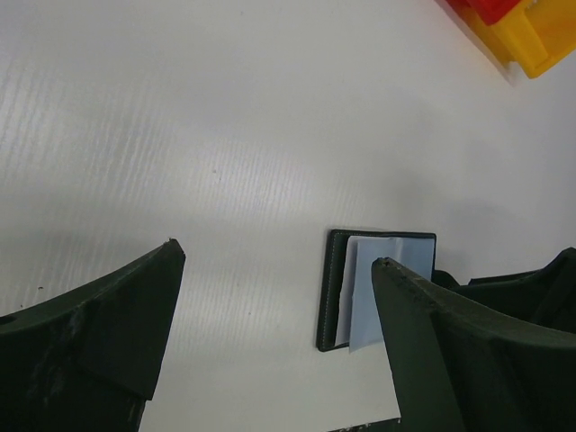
In this picture, how far from the camera is the spot at 175,168? Approximately 214 mm.
In this picture, how far from the camera is the spot at 117,305? Approximately 96 mm.
In this picture, how far from the camera is the spot at 88,117? Approximately 185 mm.
In this picture, how far from the camera is the spot at 4,240? Approximately 169 mm.
In this picture, how far from the camera is the spot at 86,94? Approximately 184 mm.
